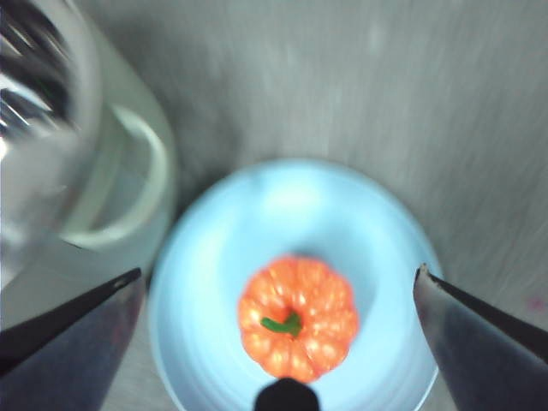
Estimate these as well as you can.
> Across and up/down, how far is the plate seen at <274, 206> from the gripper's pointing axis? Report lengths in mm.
5 millimetres left, 41 millimetres down
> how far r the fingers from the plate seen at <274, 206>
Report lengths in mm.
About 175 millimetres
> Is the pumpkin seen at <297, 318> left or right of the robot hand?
Right
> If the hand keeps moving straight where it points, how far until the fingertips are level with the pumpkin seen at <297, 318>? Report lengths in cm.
About 7.3 centimetres
